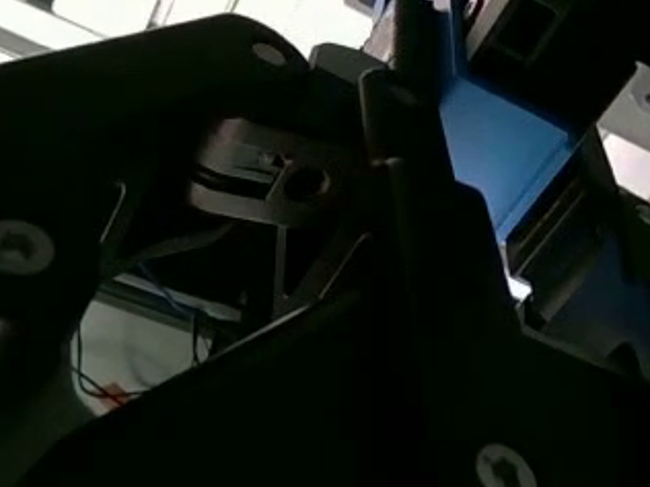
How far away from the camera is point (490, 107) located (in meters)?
0.118

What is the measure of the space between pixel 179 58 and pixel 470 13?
51 mm

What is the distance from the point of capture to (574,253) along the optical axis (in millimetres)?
122

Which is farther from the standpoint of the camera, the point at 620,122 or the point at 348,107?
the point at 620,122

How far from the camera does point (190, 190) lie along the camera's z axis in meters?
0.106

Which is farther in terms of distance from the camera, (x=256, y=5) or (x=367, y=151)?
(x=256, y=5)

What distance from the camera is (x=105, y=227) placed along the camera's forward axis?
0.094 m

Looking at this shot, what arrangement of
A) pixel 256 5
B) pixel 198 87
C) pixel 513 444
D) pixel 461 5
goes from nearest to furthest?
1. pixel 513 444
2. pixel 198 87
3. pixel 461 5
4. pixel 256 5

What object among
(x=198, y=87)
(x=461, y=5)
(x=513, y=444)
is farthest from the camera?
(x=461, y=5)

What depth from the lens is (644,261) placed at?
0.106 m

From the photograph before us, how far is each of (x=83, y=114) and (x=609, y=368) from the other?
0.205 ft

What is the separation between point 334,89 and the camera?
0.114m

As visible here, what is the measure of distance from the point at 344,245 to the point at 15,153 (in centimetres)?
3.8

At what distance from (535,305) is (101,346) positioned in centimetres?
135.3

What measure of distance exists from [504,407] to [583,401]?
0.049ft

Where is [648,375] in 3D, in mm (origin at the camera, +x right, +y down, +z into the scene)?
(36, 15, 89)

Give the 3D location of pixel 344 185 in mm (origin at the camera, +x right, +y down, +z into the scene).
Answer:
(3, -8, 110)

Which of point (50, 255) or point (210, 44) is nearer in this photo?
point (50, 255)

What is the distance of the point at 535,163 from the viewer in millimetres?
124

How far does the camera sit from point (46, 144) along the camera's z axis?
0.083 meters

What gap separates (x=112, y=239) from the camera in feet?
0.314

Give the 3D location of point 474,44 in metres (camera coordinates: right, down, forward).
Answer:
(0.023, -0.030, 0.120)
